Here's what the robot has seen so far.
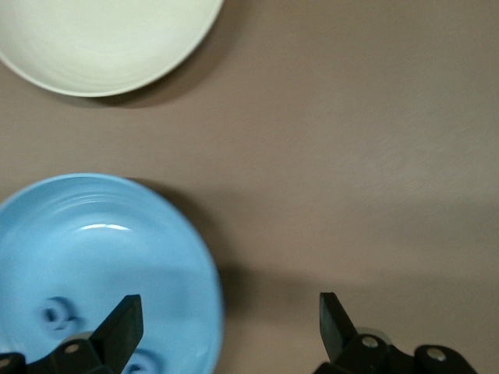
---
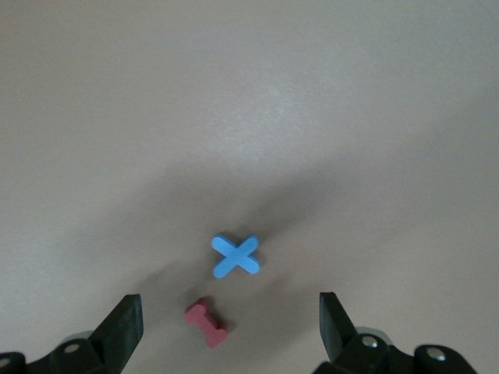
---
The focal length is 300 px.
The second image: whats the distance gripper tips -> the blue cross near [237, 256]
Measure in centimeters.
4 cm

